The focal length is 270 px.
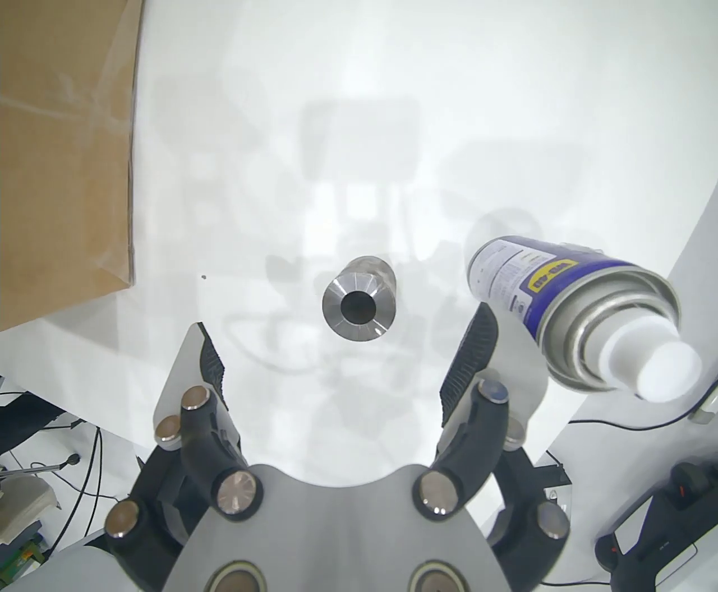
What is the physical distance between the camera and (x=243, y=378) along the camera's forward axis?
23.6cm

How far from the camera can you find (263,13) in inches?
5.57

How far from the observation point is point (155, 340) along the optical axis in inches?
9.48

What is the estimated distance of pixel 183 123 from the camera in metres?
0.172

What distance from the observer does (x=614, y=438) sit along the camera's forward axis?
83.5 centimetres

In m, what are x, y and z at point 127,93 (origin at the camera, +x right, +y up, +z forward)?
(-0.136, 0.130, 0.158)

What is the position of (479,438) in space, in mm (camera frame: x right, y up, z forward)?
(35, -36, 69)

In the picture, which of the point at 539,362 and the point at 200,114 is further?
the point at 200,114

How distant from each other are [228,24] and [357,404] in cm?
27.3

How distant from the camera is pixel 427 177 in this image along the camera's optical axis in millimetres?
156

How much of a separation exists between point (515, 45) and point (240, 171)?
0.570ft

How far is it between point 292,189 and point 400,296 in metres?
0.101

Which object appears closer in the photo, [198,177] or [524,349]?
[524,349]

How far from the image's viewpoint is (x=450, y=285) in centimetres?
17.6

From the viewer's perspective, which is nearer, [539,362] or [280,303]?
[539,362]

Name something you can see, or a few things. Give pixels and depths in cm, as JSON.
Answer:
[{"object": "upright socket", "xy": [359, 304], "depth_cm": 14.2}, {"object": "spray can", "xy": [561, 303], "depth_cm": 8.3}]

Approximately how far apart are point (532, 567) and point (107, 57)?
11.08 inches

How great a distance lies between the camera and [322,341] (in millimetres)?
209
